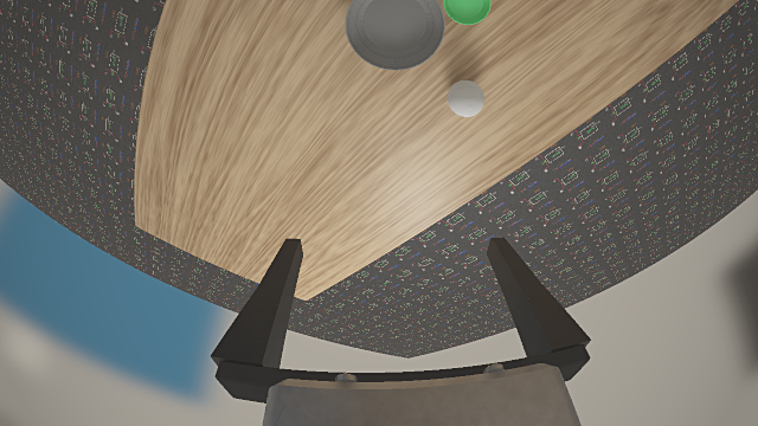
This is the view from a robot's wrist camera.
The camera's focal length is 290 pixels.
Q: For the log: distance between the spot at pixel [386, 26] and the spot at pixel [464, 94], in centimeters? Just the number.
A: 14
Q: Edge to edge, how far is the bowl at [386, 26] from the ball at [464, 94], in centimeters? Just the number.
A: 6
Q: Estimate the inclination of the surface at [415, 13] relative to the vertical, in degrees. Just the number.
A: 90
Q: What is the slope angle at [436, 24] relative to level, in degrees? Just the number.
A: 52
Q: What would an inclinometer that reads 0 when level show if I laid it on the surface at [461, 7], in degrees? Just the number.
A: 0
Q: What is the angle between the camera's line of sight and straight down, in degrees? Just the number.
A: 50
